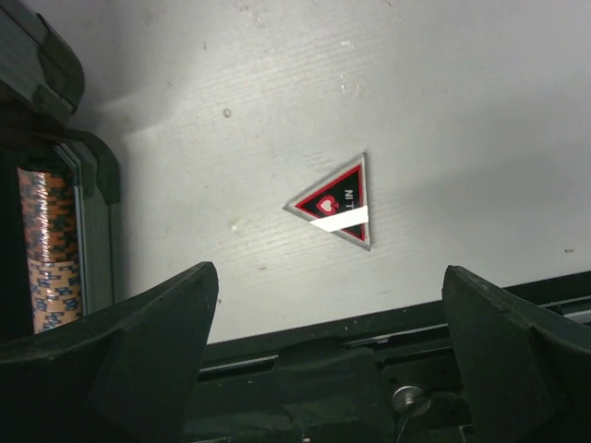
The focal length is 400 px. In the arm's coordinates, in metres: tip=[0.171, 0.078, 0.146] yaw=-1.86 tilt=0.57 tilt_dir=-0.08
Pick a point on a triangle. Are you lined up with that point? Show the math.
Triangle: pixel (330, 203)
Where the gripper would land: (358, 184)
Error right in the picture ≈ -0.020 m
Error up in the picture ≈ -0.014 m
Picture right, in the arm's axes = (cos(yaw), sin(yaw)) = (cos(-1.86), sin(-1.86)) = (-0.285, -0.958)
Picture up, in the arm's axes = (-sin(yaw), cos(yaw)) = (0.958, -0.285)
Move = error right * picture right + error up * picture up = -0.020 * (-0.285, -0.958) + (-0.014) * (0.958, -0.285) = (-0.008, 0.023) m
Goal = tip + move = (0.171, 0.078) + (-0.008, 0.023) = (0.163, 0.101) m
Distance to move = sqrt((-0.008)^2 + 0.023^2) = 0.024 m
Lined up (within 0.02 m)? 0.024 >= 0.02, so no
